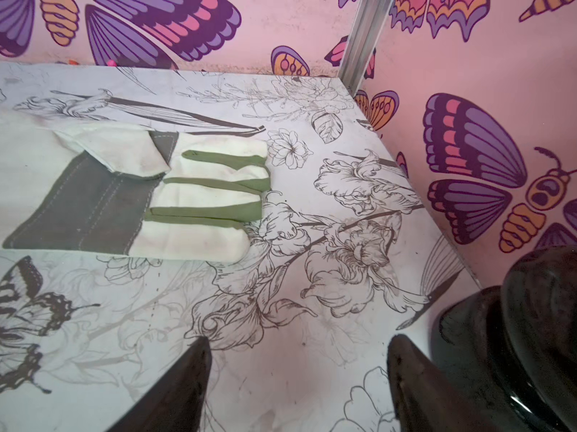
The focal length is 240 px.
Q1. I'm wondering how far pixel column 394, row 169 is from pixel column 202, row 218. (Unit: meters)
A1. 0.236 meters

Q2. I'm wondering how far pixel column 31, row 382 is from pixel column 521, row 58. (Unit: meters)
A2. 0.439 meters

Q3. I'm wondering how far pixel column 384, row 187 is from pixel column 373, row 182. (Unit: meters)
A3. 0.014 meters

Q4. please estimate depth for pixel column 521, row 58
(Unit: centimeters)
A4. 21.9 centimeters from the camera.

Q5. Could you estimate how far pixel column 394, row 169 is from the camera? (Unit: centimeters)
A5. Depth: 30.4 centimeters.

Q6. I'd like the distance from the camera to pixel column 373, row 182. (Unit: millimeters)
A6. I'd estimate 284 millimeters.

